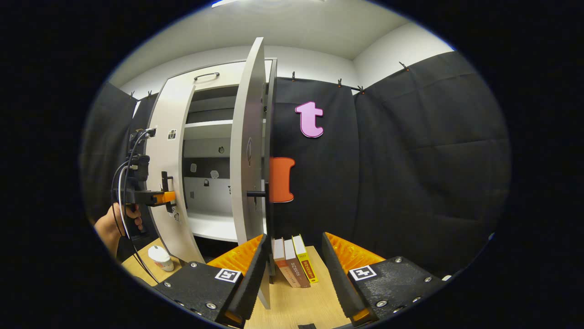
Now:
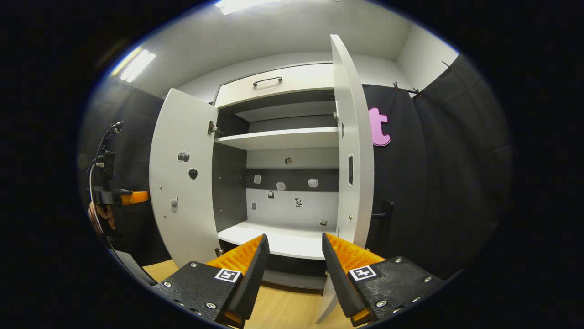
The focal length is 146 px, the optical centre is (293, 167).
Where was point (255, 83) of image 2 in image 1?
[196, 77]
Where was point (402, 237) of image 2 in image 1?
[338, 223]
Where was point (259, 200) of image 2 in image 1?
[196, 188]
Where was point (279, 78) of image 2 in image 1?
[217, 74]
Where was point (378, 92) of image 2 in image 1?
[320, 88]
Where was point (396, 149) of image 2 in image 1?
[328, 141]
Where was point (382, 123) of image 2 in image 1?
[317, 116]
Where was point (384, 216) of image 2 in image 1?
[316, 203]
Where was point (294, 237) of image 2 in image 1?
[228, 222]
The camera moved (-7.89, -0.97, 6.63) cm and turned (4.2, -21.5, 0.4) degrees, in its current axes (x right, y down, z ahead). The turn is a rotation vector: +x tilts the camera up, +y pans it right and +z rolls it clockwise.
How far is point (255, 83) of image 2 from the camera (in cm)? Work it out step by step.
Match in image 1: (196, 77)
Lens distortion: too large to triangulate
Depth by eye ≈ 47.4 cm
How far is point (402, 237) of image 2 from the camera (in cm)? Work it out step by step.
Match in image 1: (338, 223)
Lens distortion: too large to triangulate
Depth by eye ≈ 64.5 cm
